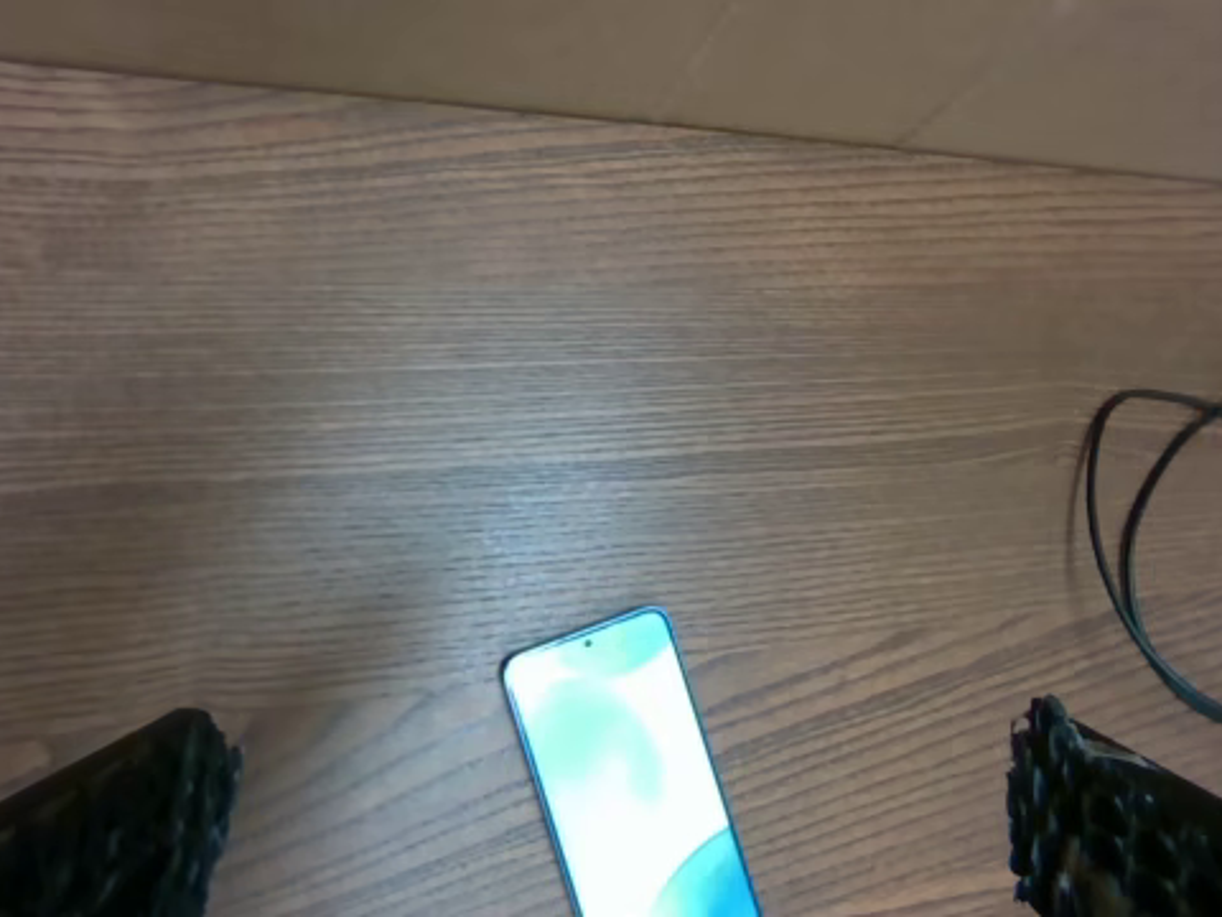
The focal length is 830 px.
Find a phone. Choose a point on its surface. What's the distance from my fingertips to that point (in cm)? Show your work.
Where the fingertips would meet: at (619, 753), depth ~ 9.5 cm
Phone: at (607, 717), depth ~ 34.6 cm
Forward = object depth - fingertip depth = 34.6 - 9.5 = 25.1 cm
Right of the fingertips ~ -0.8 cm
Down from the fingertips ~ 7.4 cm
Distance = sqrt(forward**2 + right**2 + down**2) = sqrt(25.1**2 + (-0.8)**2 + 7.4**2) = 26.2 cm
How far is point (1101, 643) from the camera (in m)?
0.45
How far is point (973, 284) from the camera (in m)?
0.46
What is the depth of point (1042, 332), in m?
0.47
